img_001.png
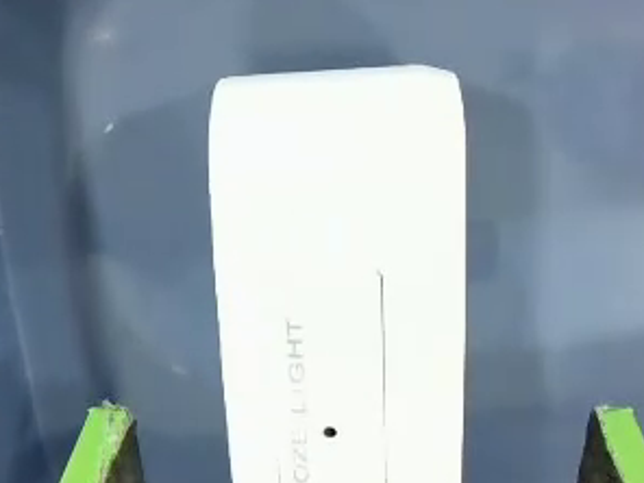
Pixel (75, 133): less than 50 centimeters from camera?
yes
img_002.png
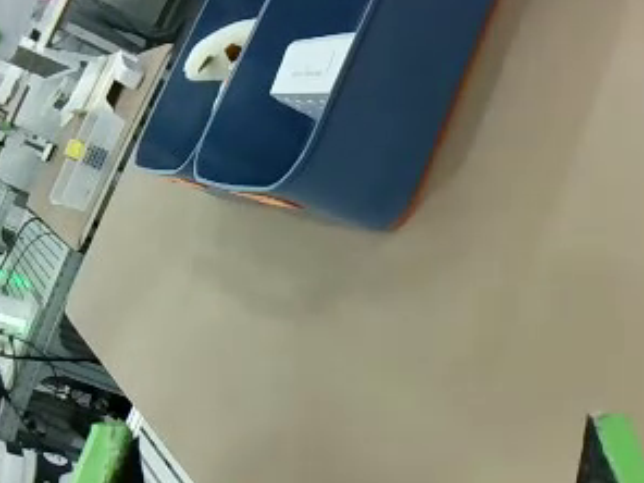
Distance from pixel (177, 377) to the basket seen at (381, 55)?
38.9 centimeters
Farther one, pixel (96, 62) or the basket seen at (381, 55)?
pixel (96, 62)
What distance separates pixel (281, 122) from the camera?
68.3 centimeters
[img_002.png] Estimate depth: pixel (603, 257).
38.6 centimeters
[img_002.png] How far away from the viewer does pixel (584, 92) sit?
44.2 centimeters
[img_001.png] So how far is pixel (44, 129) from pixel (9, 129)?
1.1 centimeters
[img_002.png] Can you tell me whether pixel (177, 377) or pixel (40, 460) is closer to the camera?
pixel (177, 377)
